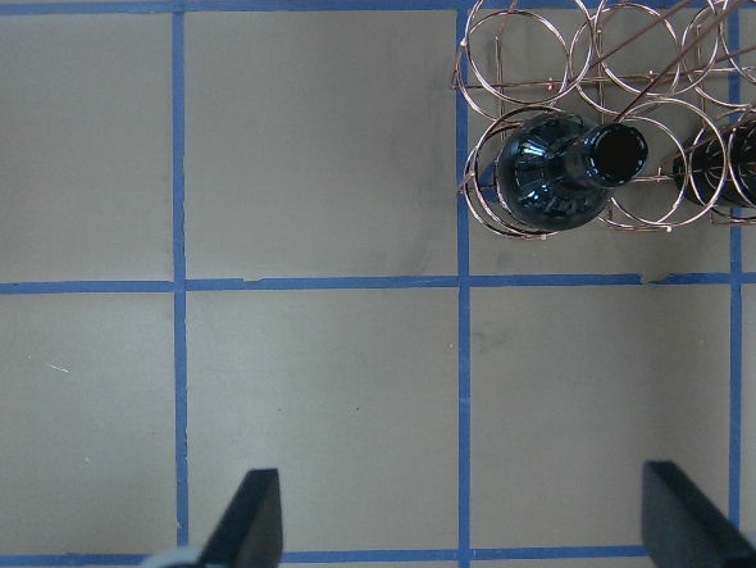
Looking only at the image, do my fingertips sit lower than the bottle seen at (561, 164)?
Yes.
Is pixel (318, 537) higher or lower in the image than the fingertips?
In the image, pixel (318, 537) appears lower than the fingertips.
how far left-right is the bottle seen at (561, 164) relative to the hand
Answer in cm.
From here, 6.5 centimeters right.
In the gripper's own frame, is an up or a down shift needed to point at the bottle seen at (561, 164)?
The gripper should go up.
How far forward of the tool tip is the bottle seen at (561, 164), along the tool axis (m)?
Close to 0.159 meters.
